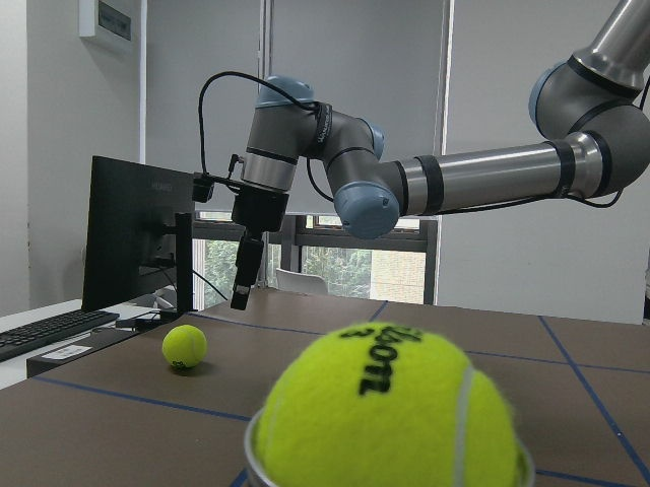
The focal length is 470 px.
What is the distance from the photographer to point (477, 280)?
2396 mm

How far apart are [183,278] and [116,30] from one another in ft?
6.406

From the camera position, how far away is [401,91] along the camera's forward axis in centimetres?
242.7

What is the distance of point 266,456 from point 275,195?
0.540 metres

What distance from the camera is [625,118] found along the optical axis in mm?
613

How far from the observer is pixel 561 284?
90.56 inches

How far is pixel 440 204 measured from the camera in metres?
0.600

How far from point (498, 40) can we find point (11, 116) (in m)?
2.270

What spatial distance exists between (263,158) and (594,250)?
2131mm

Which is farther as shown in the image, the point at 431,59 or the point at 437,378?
the point at 431,59

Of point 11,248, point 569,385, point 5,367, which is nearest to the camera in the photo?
point 569,385

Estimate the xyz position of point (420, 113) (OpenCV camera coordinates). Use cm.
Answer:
(49.4, -68.3, 242.9)

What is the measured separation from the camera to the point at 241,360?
0.800 meters

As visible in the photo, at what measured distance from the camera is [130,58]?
2.669 meters

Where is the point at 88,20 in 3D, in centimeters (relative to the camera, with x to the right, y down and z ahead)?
(-117.5, -112.0, 233.6)

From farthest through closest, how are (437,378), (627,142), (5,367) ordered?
1. (5,367)
2. (627,142)
3. (437,378)

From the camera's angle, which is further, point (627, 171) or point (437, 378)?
point (627, 171)

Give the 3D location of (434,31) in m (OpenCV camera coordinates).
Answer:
(0.548, -1.075, 2.367)

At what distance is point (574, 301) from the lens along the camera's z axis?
229.1cm

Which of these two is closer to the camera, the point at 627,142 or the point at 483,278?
the point at 627,142

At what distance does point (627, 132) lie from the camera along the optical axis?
60.2 cm

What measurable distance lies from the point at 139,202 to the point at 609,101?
94.0 cm

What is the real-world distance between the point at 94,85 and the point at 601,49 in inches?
95.86
